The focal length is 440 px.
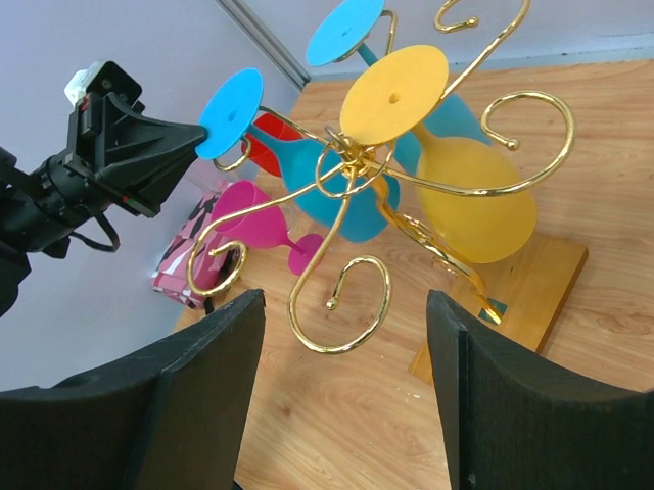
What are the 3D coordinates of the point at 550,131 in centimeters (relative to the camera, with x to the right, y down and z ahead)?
(29.3, -14.9, 55.2)

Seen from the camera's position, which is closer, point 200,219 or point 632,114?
point 632,114

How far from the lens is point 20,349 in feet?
2.448

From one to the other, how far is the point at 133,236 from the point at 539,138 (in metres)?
0.701

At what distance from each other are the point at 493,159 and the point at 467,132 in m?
0.052

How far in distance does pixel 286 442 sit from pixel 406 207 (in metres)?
0.364

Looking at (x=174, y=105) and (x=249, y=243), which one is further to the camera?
(x=174, y=105)

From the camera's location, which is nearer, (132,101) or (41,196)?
(41,196)

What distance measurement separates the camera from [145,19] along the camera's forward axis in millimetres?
771

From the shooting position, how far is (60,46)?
69.9cm

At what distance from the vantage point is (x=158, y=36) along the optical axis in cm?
79.1

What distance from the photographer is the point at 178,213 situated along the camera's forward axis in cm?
88.0

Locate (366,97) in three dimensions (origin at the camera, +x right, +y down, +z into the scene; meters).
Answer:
(0.025, -0.094, 0.278)

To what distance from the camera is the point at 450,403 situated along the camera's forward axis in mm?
105

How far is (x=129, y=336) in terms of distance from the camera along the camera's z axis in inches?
33.94

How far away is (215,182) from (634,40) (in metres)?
0.735

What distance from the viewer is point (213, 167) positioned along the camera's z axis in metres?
0.908

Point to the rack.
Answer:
(381, 185)
